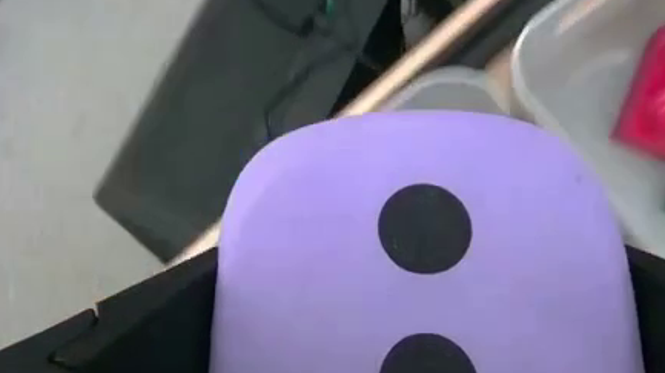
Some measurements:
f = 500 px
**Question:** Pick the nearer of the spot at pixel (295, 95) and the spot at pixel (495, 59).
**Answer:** the spot at pixel (495, 59)

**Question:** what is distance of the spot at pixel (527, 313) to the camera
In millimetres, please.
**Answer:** 86 mm

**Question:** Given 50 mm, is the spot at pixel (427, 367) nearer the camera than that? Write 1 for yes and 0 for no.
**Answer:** 0

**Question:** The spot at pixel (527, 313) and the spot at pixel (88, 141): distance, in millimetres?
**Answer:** 1265 mm

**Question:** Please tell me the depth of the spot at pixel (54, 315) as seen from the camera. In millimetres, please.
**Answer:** 1140 mm

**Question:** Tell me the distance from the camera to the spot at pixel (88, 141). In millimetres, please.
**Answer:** 1192 mm

